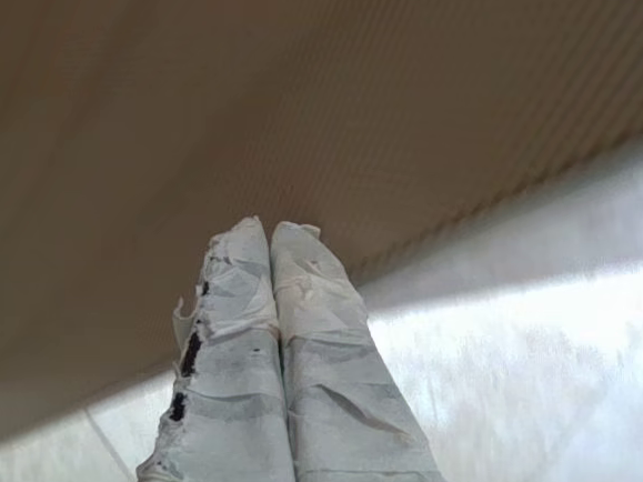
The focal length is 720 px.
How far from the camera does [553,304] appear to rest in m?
1.21

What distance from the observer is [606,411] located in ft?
3.92

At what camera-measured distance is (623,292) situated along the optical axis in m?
1.33

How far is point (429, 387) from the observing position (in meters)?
1.01

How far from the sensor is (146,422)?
77.0cm

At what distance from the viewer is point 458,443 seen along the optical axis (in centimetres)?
100.7

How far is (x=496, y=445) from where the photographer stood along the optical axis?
1039 mm

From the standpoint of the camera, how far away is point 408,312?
3.394 ft
